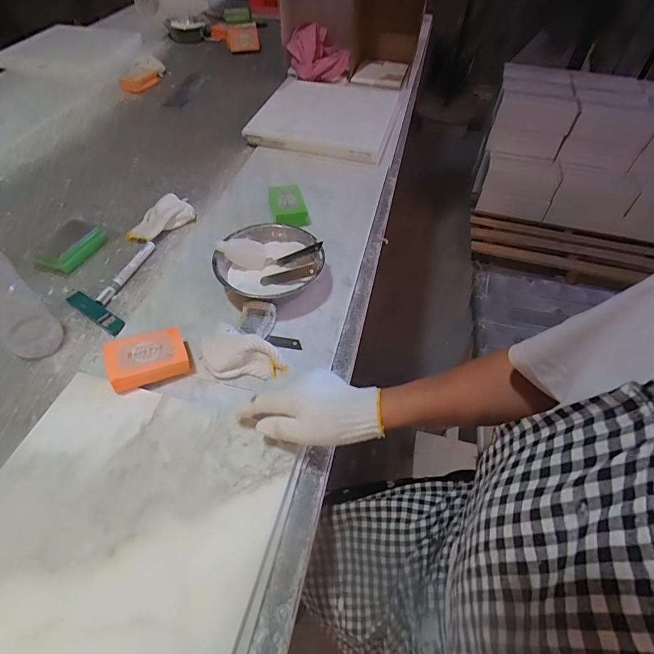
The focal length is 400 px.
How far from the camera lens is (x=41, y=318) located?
1.790 ft

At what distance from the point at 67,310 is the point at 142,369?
8.36 inches

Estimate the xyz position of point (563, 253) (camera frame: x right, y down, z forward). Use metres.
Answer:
(1.039, -0.324, 1.748)

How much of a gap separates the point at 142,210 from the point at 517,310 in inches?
29.20

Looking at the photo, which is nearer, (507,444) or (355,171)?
(507,444)

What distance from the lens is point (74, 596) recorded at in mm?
359

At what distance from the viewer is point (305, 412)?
16.35 inches

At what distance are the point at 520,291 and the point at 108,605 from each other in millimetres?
813

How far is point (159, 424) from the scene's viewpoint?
0.466 metres

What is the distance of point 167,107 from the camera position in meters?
1.057

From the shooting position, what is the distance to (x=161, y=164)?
86.0 cm

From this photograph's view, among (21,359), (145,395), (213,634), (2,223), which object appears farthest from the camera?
(2,223)

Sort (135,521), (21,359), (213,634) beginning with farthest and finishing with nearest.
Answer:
(21,359) > (135,521) > (213,634)

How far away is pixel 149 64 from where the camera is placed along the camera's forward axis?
1.089m

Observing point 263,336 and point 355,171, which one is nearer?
point 263,336

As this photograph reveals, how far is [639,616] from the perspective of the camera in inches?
6.27

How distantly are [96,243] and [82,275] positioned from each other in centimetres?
6.0

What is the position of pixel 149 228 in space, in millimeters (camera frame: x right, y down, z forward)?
(-311, -171, 694)

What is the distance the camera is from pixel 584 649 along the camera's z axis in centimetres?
16.7

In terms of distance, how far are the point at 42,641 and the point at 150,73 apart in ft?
4.084

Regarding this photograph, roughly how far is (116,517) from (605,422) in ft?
1.408

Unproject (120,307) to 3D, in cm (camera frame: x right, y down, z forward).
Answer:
(-31.5, -2.9, 60.5)

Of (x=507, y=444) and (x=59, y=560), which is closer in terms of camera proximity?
(x=507, y=444)
